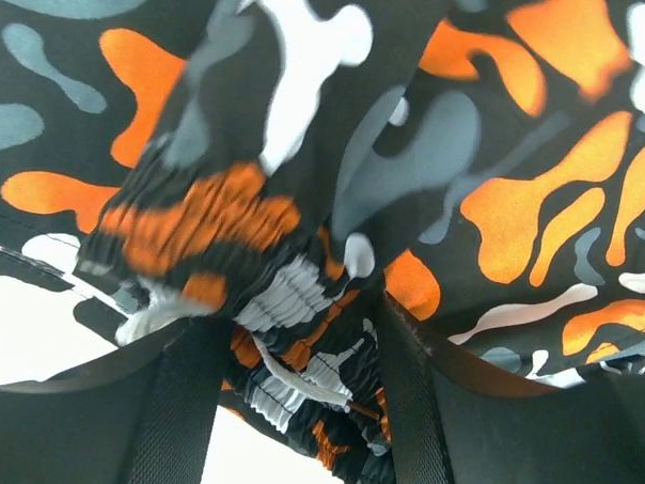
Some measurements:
Input: Which is closer: the surface at (468, 155), the shorts located at (299, 152)? Answer in a sentence.
Output: Of the surface at (468, 155) and the shorts located at (299, 152), the lower depth value goes to the shorts located at (299, 152).
Input: How much distance lies between the shorts located at (299, 152) and the surface at (518, 73), point to point, in centimeters? Answer in a sentence.
Output: The 3D distance between the shorts located at (299, 152) and the surface at (518, 73) comes to 7.4 centimeters.
Input: The surface at (244, 264) is how far from the camera, in centimeters? Answer in a sentence.
Output: The distance between the lens and the surface at (244, 264) is 10.7 centimeters.
Input: Estimate depth: the surface at (579, 283). Measure in centimeters. Answer in a sentence.
Output: In this image, the depth of the surface at (579, 283) is roughly 15.8 centimeters.
Input: The surface at (468, 155) is how far from the surface at (375, 308), in centimeters? Answer in a sentence.
Output: The segment joining the surface at (375, 308) and the surface at (468, 155) has a length of 5.6 centimeters.
Input: Which is further into the scene, the surface at (375, 308) or the surface at (451, 355)? Answer in a sentence.
Output: Comparing how far the surface at (375, 308) and the surface at (451, 355) are from the camera, the farther is the surface at (375, 308).
